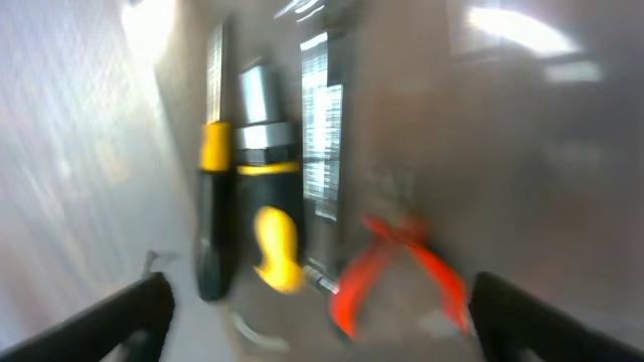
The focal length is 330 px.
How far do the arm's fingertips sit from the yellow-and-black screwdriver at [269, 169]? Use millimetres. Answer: 80
